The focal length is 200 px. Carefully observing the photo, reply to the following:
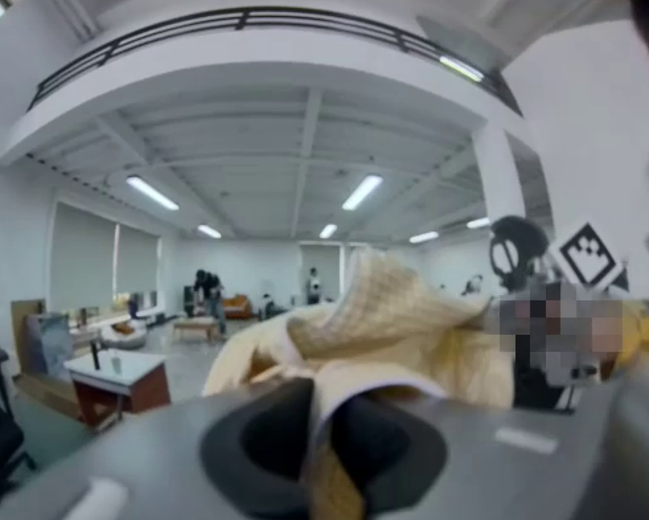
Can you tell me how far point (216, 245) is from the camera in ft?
17.20

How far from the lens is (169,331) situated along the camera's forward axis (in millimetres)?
3911

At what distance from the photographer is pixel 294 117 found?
1773 millimetres

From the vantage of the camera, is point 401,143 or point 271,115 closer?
point 271,115

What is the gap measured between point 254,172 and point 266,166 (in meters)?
0.29

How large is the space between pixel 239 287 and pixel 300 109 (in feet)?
15.19

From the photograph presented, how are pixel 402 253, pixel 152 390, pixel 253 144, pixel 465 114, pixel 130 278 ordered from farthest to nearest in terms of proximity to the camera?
pixel 402 253 > pixel 130 278 > pixel 253 144 > pixel 465 114 > pixel 152 390

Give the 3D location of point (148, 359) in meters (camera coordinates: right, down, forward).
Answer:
(-1.205, 0.665, 0.976)

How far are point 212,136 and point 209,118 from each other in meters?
0.32

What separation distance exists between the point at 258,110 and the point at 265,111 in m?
0.07

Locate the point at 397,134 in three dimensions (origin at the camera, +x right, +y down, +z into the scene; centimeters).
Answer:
(82.9, -143.3, 201.6)

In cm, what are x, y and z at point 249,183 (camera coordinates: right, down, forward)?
(-126.4, -132.1, 314.8)

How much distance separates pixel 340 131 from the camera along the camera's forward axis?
201.4cm

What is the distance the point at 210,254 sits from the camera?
518.9 cm

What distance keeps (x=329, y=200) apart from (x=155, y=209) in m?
4.08

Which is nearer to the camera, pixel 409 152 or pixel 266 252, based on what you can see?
pixel 409 152

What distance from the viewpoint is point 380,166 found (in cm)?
241.6

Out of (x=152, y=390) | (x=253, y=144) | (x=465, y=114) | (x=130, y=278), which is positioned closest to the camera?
(x=152, y=390)

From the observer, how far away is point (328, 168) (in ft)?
9.22

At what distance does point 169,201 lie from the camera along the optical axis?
2699 mm

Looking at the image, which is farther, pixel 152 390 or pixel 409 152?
pixel 409 152

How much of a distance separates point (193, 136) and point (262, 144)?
0.81 metres

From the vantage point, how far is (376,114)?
68.50 inches
